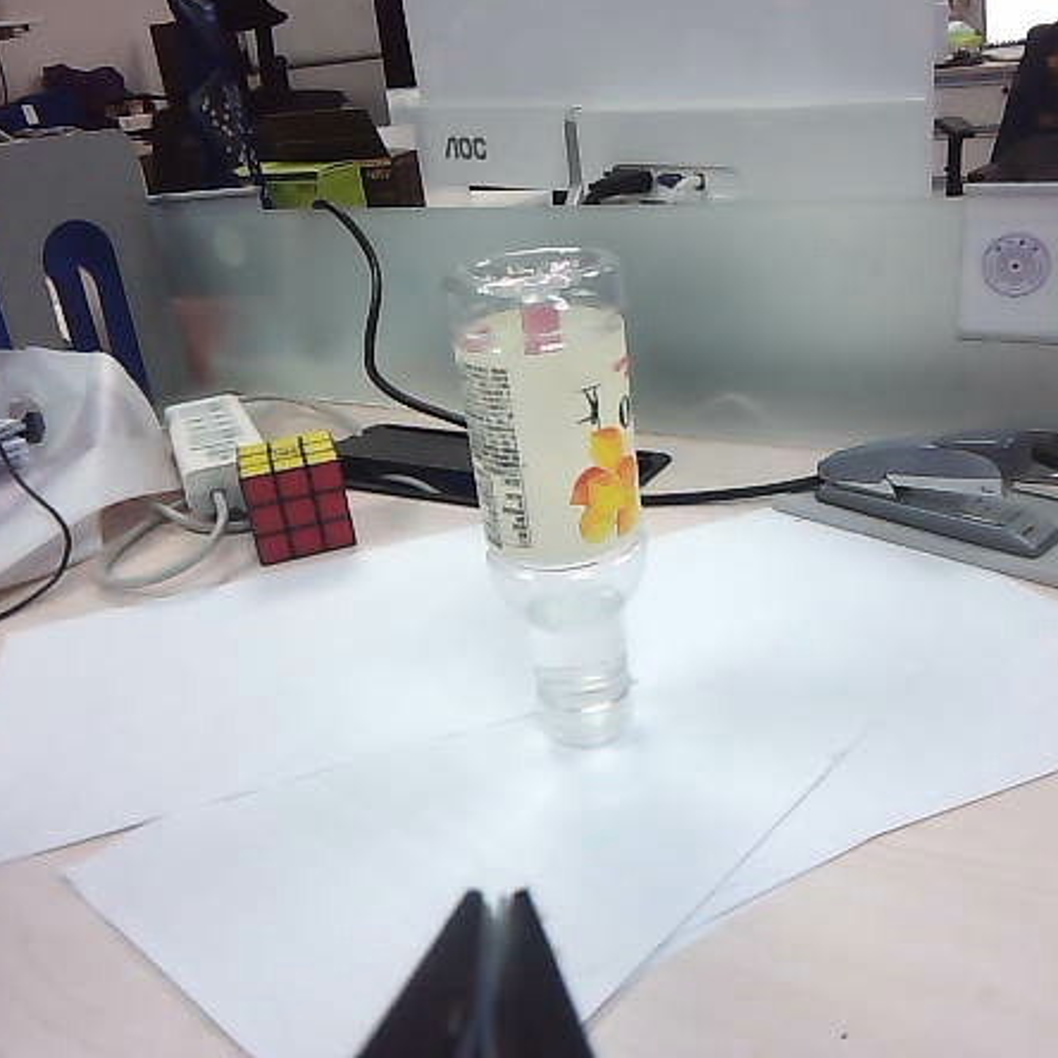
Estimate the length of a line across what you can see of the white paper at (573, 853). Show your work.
True span: about 24.0 cm
Opposite edges: (176, 981), (818, 775)
Span in the image = sqrt((818 - 176)^2 + (981 - 775)^2) = 674 px
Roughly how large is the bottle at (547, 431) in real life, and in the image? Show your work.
True span: about 20.3 cm
Opposite edges: (531, 252), (577, 745)
Span in the image = sqrt((577 - 531)^2 + (745 - 252)^2) = 495 px
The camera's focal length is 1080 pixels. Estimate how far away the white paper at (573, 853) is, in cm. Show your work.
Depth = focal length * true span / span in the image = 1080 * 24.0 / 674 = 38.5 cm
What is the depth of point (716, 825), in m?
0.403
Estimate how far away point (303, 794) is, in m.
0.446
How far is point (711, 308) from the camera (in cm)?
73.1
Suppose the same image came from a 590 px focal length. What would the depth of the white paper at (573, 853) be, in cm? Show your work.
Depth = focal length * true span / span in the image = 590 * 24.0 / 674 = 21.0 cm
